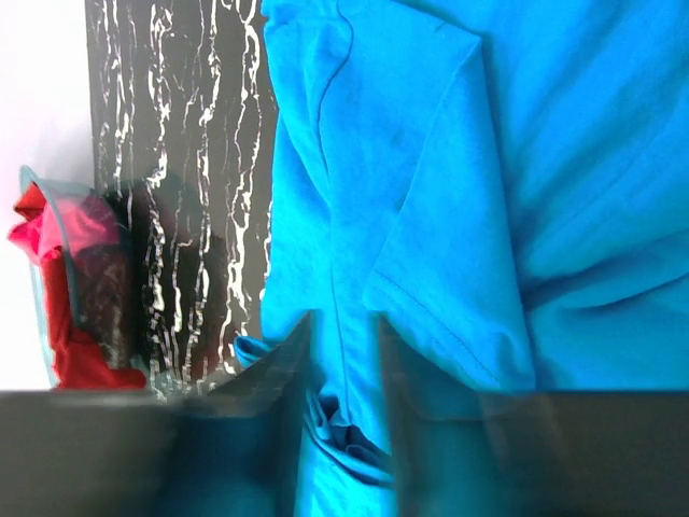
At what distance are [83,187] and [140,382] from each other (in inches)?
10.37

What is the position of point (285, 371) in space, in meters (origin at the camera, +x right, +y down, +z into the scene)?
(-0.013, 0.023, 0.090)

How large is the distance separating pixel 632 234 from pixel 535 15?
0.077m

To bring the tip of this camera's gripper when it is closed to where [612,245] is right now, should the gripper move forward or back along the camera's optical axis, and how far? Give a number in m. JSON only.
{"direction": "back", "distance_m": 0.023}

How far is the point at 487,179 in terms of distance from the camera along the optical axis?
148 millimetres

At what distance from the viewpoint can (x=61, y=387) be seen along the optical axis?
0.424 m

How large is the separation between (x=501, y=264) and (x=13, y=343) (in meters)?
0.791

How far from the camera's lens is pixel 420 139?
172mm

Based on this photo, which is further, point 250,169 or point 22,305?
point 22,305

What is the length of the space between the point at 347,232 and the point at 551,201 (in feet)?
0.290

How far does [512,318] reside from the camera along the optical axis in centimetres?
14.5

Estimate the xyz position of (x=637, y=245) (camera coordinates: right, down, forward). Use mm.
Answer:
(84, -5, 122)

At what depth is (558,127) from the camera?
13.5cm

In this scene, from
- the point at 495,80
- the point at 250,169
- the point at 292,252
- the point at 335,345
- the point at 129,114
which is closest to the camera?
the point at 495,80

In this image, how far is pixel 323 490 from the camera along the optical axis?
0.254 meters

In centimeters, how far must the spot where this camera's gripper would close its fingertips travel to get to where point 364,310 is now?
4.8

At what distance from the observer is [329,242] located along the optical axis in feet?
0.719

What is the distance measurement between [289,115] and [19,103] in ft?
1.727

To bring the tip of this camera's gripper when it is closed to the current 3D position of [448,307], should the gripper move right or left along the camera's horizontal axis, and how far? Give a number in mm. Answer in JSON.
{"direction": "right", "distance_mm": 40}

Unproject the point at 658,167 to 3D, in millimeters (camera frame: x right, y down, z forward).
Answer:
(85, -26, 114)

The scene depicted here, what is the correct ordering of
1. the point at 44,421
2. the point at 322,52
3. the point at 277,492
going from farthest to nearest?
the point at 322,52 → the point at 277,492 → the point at 44,421

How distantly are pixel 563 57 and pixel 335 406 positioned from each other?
18.7cm

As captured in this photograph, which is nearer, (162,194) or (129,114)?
(162,194)

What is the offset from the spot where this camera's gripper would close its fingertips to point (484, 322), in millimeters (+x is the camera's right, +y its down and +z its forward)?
(50, 2, 1)

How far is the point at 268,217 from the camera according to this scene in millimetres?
280

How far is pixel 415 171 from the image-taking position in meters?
0.172
